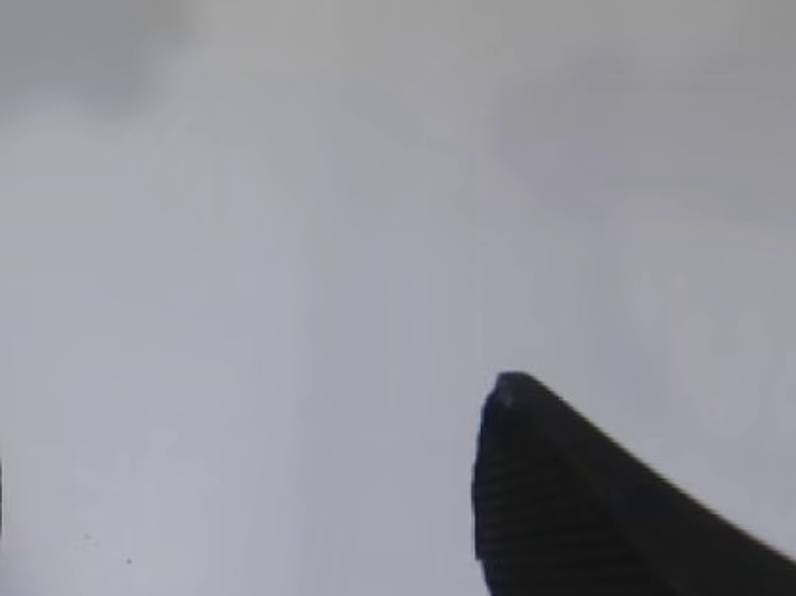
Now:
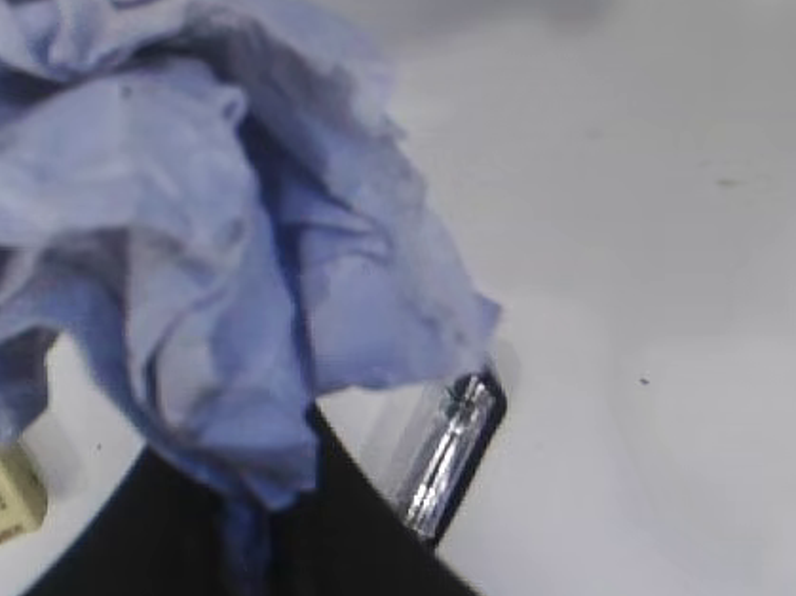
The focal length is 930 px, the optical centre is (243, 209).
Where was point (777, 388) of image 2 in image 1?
out of view
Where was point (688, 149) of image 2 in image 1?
out of view
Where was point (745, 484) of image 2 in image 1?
[26, 34]
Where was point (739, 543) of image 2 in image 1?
[35, 70]
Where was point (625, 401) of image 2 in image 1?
out of view
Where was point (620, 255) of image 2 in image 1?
out of view
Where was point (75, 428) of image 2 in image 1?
out of view
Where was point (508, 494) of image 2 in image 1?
out of view
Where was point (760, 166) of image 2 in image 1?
out of view
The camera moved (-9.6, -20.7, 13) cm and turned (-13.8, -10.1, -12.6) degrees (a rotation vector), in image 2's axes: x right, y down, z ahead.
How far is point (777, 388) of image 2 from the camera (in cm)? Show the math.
Match in image 1: out of view, so can't triangulate
Depth by eye ≈ 18.2 cm
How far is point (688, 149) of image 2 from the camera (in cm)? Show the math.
Match in image 1: out of view, so can't triangulate
Depth by eye ≈ 17.1 cm
